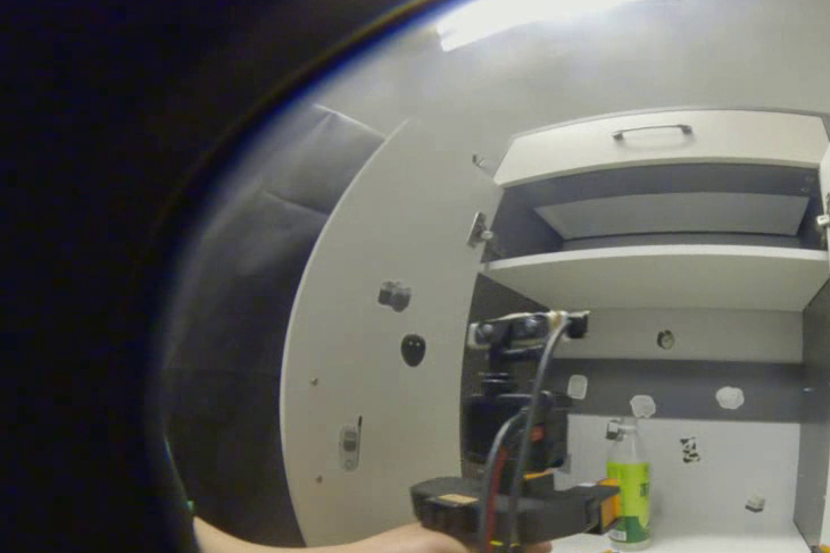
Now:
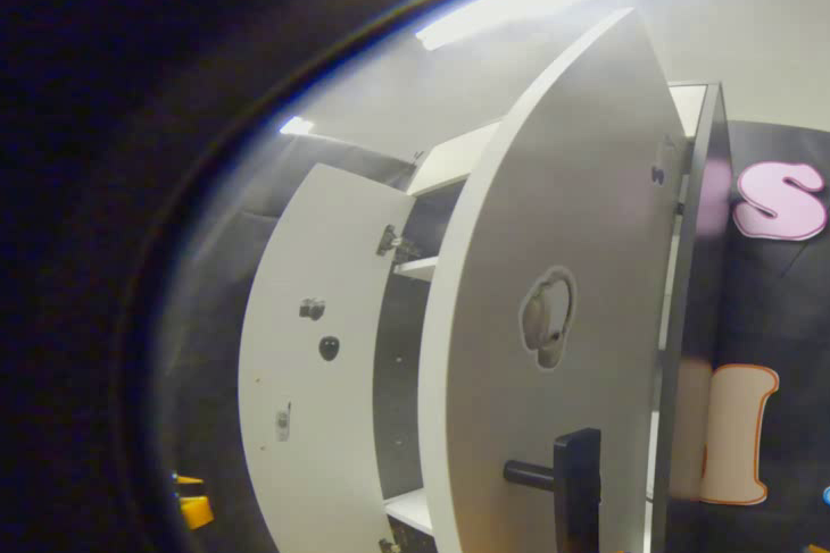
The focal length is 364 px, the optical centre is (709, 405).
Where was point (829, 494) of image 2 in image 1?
out of view
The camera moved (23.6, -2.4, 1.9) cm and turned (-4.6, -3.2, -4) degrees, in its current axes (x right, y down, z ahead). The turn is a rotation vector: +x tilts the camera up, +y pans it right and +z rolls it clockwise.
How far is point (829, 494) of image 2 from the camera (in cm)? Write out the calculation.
Match in image 1: out of view, so can't triangulate
Depth by eye ≈ 71.8 cm
